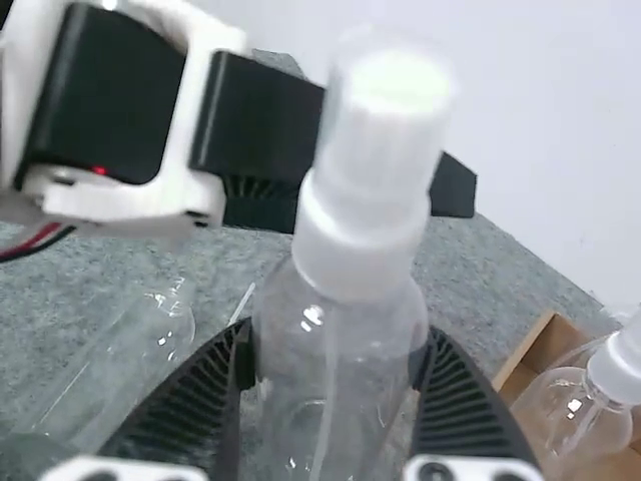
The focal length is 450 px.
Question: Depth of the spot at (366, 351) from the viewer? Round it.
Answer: 4 inches

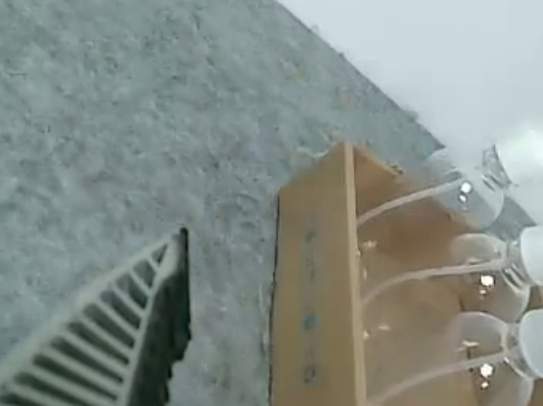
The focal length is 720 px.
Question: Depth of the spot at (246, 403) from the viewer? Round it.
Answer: 10 inches

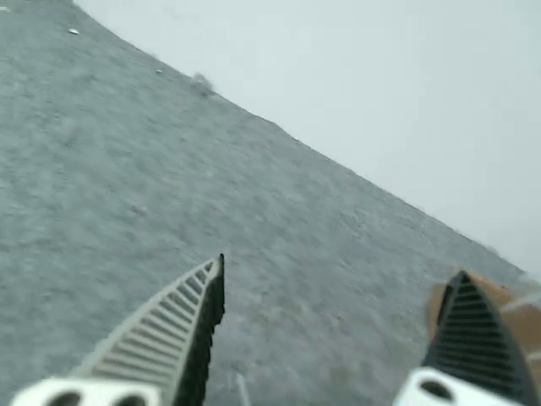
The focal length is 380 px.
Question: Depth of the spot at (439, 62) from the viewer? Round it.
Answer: 16 inches

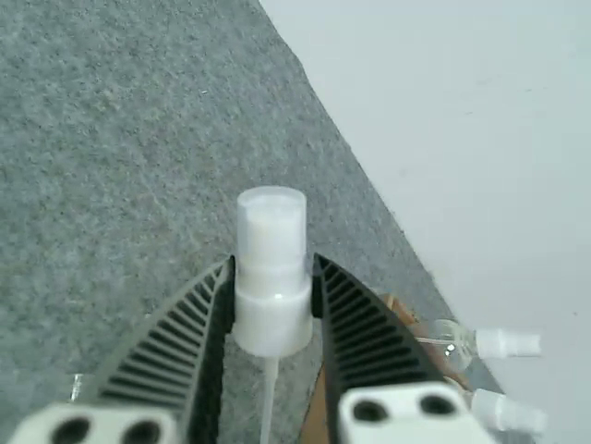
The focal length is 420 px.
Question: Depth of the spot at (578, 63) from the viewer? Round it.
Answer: 14 inches

